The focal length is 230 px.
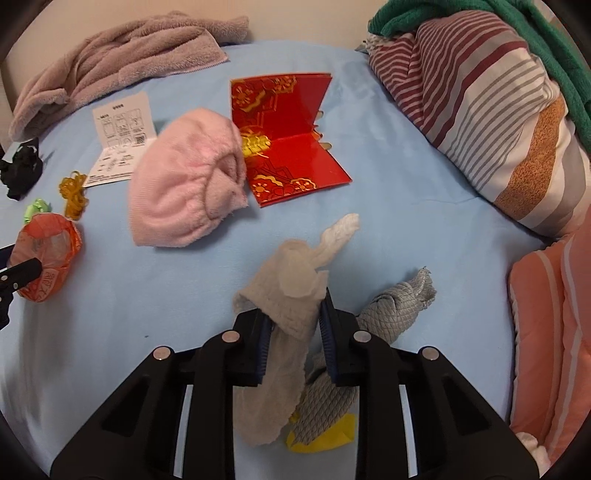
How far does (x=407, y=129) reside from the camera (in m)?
0.258

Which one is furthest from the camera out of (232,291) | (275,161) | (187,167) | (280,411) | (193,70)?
(193,70)

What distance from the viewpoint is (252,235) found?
0.164 meters

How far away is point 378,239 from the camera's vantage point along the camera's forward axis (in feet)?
0.569

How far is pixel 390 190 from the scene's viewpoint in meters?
0.200

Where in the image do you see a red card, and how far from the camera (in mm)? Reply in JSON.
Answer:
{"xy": [288, 137], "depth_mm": 220}

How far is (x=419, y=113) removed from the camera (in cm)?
24.6

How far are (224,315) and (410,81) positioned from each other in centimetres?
36.1

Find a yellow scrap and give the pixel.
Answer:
[332,436]

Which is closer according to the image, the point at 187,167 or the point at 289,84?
the point at 187,167

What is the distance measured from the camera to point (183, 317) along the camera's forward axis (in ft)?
0.432

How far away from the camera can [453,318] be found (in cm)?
14.6

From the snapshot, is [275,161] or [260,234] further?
[275,161]

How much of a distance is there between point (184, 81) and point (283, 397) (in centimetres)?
43.0

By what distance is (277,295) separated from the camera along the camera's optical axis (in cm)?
9.7

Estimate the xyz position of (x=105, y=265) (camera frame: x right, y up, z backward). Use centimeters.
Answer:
(-15.8, -2.3, -13.8)

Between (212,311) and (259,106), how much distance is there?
0.163m

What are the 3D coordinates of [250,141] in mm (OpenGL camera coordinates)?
(-44, 94, -204)

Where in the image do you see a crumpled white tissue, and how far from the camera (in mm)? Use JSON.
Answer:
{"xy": [296, 273], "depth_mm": 100}

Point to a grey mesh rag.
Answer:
(399, 299)

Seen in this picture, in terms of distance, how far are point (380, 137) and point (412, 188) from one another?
0.262 feet
